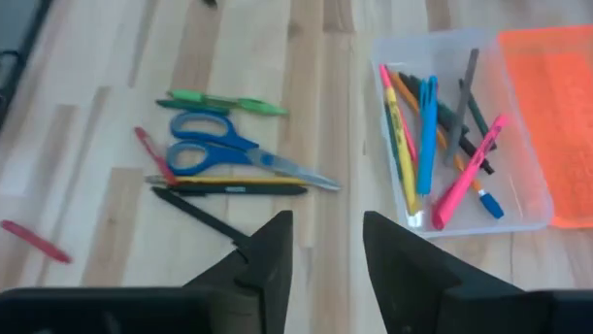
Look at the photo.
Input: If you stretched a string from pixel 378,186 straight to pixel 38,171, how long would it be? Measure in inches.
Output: 14.4in
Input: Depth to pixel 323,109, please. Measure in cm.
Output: 35.5cm
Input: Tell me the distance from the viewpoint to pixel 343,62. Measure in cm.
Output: 37.6cm
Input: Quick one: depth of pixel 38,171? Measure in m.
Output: 0.341m
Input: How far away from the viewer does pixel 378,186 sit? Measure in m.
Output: 0.322m
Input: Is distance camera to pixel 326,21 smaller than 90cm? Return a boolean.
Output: true
